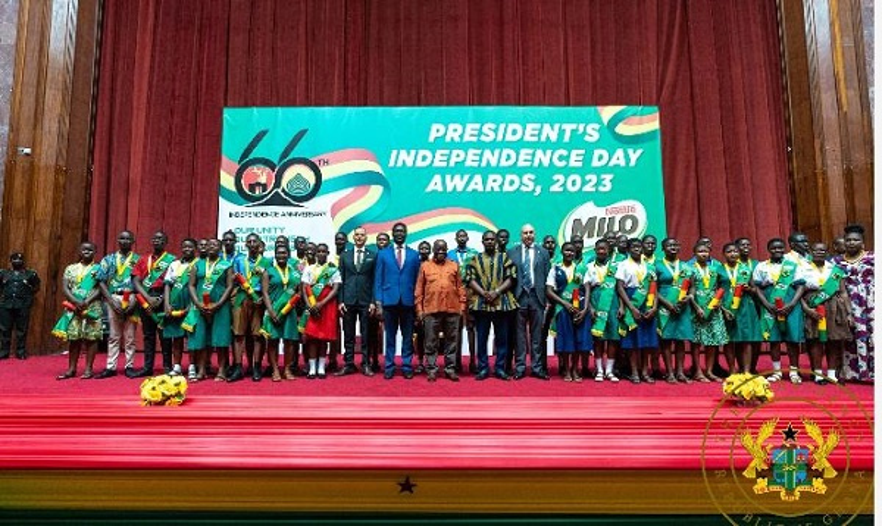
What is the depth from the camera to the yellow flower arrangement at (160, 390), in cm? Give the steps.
Opposite edges: (139, 389), (187, 390)
Real size across the view ≈ 30.1 cm
Size in pixels = √((187 - 139)² + (390 - 389)²) = 48 px
Focal length ≈ 590 px
Depth = focal length × real size / size in pixels = 590 × 30.1 / 48 = 370.0 cm
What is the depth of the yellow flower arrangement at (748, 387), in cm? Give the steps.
Opposite edges: (722, 388), (773, 390)
Real size across the view ≈ 29.4 cm
Size in pixels = √((773 - 722)² + (390 - 388)²) = 51 px
Depth = focal length × real size / size in pixels = 590 × 29.4 / 51 = 340.1 cm
